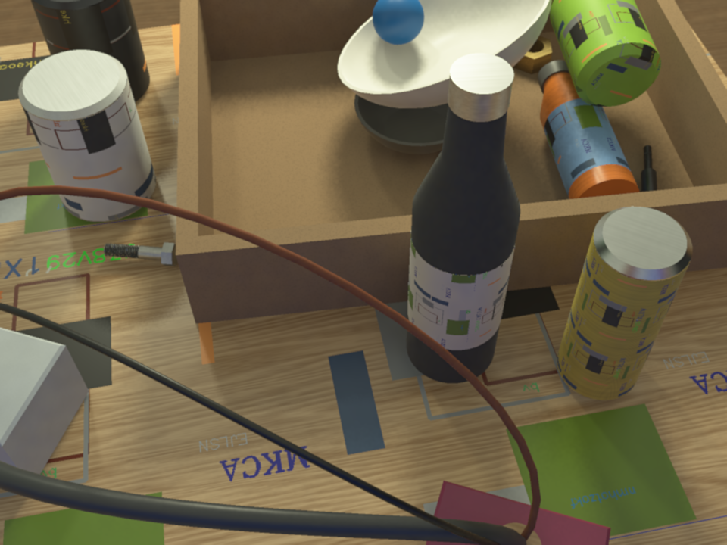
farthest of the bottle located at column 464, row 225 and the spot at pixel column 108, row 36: the spot at pixel column 108, row 36
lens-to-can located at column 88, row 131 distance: 23.3 inches
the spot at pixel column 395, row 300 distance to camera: 24.0 inches
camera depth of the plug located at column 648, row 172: 26.3 inches
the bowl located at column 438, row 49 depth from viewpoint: 28.4 inches
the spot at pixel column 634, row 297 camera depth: 18.5 inches
